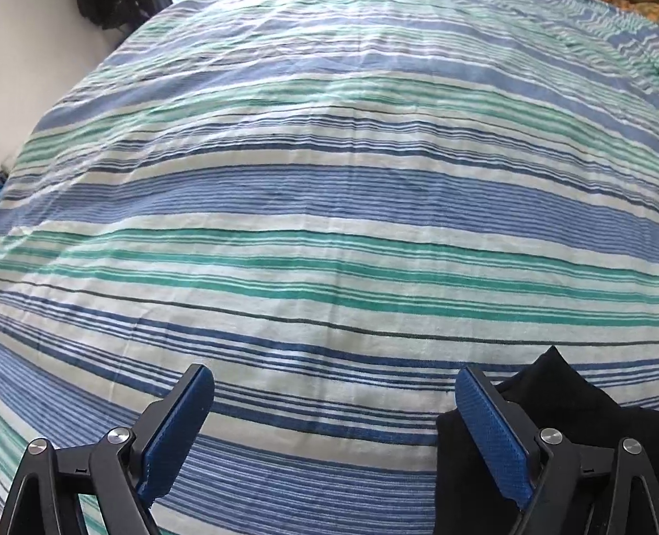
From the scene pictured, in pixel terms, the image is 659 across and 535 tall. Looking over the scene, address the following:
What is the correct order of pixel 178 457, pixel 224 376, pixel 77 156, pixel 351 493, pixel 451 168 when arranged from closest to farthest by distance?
pixel 178 457, pixel 351 493, pixel 224 376, pixel 451 168, pixel 77 156

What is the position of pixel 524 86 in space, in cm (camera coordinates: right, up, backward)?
(23.3, 22.1, -29.1)

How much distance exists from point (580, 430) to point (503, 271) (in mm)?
109

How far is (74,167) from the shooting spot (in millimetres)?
285

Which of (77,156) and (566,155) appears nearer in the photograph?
(566,155)

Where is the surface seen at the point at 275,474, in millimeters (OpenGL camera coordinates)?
(-26, -100, -132)

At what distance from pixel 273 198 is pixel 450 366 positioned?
158 millimetres

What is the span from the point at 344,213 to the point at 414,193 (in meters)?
0.052

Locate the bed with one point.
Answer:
[48,203]

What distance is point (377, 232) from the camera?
20.0 cm

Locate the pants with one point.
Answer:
[571, 403]

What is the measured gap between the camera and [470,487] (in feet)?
0.357

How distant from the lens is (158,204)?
0.236 m

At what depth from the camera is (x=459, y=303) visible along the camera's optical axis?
0.172 metres

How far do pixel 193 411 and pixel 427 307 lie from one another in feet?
0.426

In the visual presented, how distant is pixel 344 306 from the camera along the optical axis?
175 mm

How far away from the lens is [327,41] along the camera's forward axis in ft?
1.170

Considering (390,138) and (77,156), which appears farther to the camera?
(77,156)

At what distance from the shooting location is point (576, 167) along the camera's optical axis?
22.7cm
